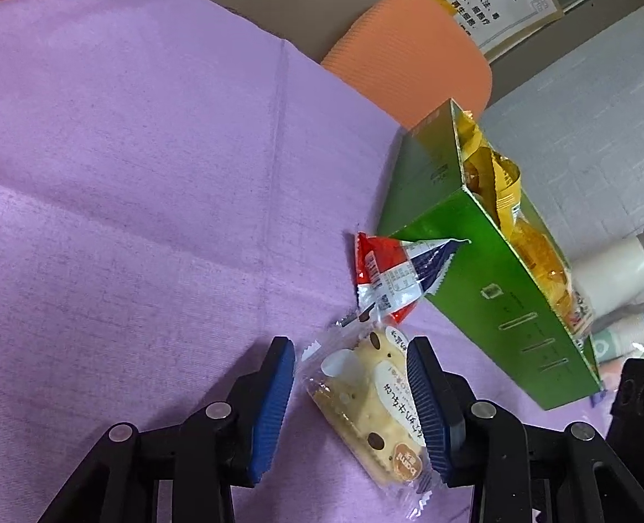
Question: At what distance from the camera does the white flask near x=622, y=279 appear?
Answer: approximately 45.2 cm

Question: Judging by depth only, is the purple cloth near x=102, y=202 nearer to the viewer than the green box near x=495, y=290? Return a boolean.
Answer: true

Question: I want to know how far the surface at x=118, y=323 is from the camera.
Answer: approximately 9.5 cm

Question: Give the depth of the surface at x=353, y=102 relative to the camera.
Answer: approximately 29.7 cm

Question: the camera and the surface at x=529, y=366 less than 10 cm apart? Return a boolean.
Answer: false

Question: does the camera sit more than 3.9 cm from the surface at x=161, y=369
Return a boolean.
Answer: true

